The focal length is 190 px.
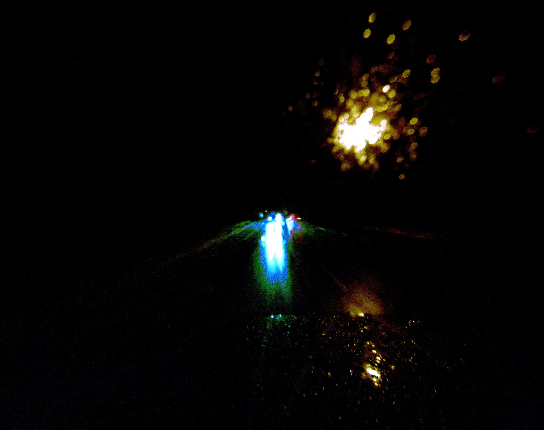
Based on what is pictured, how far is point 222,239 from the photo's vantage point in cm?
1247

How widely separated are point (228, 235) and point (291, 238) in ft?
16.0

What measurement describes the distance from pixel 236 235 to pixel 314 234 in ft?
20.7

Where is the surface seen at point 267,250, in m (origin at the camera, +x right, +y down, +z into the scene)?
(-0.29, 1.59, 9.12)

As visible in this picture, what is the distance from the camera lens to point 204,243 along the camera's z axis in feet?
35.2

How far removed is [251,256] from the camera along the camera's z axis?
8080 mm

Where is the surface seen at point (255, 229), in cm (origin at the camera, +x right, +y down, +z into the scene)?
(-186, 134, 2040)

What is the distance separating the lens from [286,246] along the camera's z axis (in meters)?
9.93

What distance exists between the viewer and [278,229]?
20593mm

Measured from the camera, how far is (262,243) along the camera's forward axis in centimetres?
1142

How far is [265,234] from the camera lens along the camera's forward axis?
16.4 m

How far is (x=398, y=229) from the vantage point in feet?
46.9

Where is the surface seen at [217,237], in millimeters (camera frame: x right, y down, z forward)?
(-3727, 1399, 12815)

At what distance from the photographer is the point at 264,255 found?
8061 millimetres
